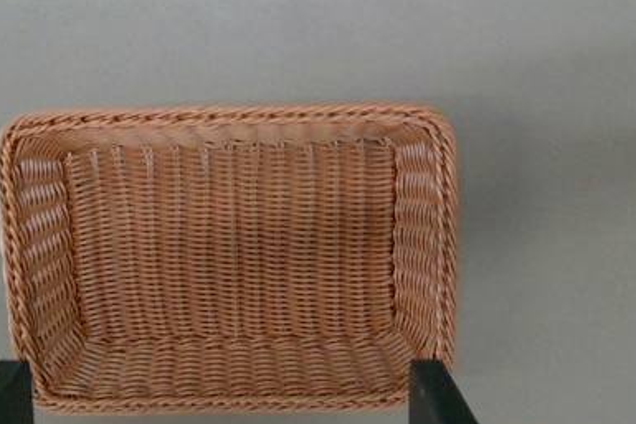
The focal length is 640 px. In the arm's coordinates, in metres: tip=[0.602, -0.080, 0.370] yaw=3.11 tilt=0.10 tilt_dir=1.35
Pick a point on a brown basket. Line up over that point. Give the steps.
Brown basket: at (212, 258)
Going straight down, the gripper lands at: (257, 134)
Error right in the image: about -0.042 m
Error up in the image: about -0.110 m
Image right, in the arm's axes = (cos(yaw), sin(yaw)) = (cos(3.11), sin(3.11)) = (-1.000, 0.032)
Image up, in the arm's axes = (-sin(yaw), cos(yaw)) = (-0.032, -1.000)
Move = error right * image right + error up * image up = -0.042 * (-1.000, 0.032) + (-0.110) * (-0.032, -1.000) = (0.046, 0.109) m
New position = tip + move = (0.602, -0.080) + (0.046, 0.109) = (0.648, 0.029) m
Distance to move = sqrt(0.046^2 + 0.109^2) = 0.118 m
Lined up already (within 0.02 m)? 0.118 >= 0.02, so no
